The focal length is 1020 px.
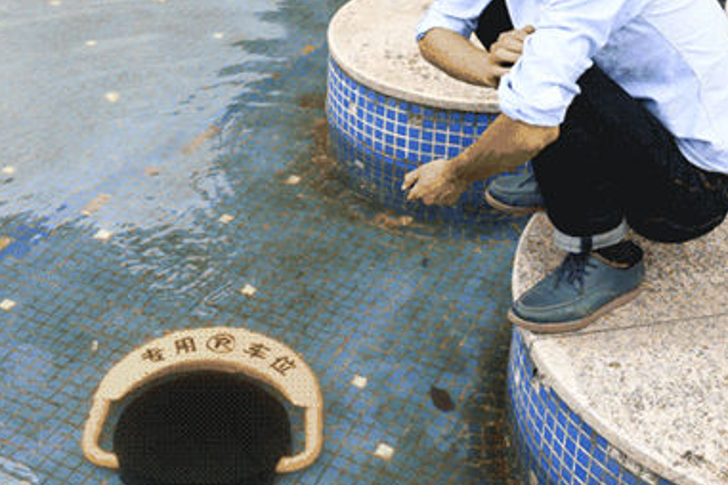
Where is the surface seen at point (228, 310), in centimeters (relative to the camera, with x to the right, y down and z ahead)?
(-51, 25, 382)

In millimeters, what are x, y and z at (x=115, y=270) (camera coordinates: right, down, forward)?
(-976, 108, 4020)

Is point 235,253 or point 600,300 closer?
point 600,300

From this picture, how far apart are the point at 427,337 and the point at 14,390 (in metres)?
1.45

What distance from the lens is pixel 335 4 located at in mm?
6030

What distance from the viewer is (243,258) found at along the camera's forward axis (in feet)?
13.4

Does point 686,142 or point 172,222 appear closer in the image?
point 686,142

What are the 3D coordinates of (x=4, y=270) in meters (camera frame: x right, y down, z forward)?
(-1.41, 0.11, 4.02)

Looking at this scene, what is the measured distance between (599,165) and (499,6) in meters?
0.61

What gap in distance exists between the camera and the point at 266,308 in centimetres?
384

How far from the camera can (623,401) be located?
269 centimetres

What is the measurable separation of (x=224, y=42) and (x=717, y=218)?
134 inches

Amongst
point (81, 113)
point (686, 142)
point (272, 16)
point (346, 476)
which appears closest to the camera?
point (686, 142)

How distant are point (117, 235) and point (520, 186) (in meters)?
1.72

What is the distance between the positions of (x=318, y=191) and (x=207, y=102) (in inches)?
38.5

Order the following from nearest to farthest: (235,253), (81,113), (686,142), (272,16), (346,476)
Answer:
1. (686,142)
2. (346,476)
3. (235,253)
4. (81,113)
5. (272,16)

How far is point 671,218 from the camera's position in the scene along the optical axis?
9.43ft

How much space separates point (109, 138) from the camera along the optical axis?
190 inches

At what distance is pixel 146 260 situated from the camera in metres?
4.07

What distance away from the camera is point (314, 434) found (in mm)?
3311

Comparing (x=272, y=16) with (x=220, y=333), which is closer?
(x=220, y=333)

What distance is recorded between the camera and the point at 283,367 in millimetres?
3553

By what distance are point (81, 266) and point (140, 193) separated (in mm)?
539
